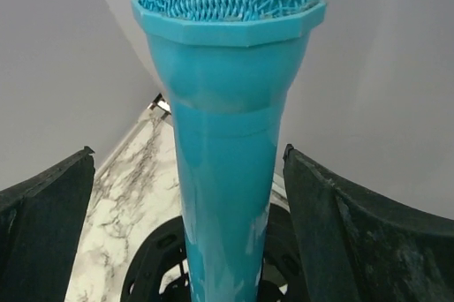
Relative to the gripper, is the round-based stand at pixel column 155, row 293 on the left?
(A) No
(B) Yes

B

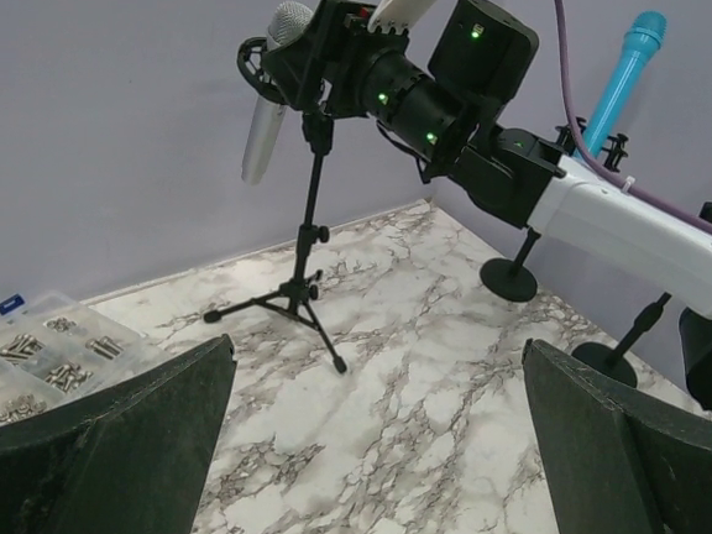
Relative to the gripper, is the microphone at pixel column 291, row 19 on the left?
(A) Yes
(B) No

A

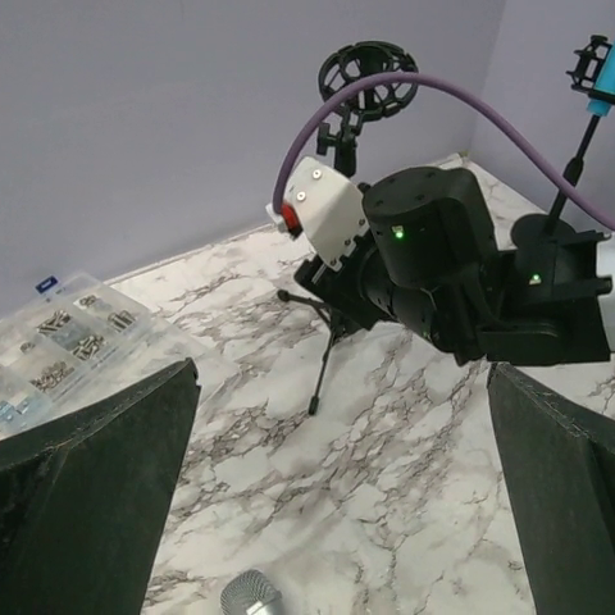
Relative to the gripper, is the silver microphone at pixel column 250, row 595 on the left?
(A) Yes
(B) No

A

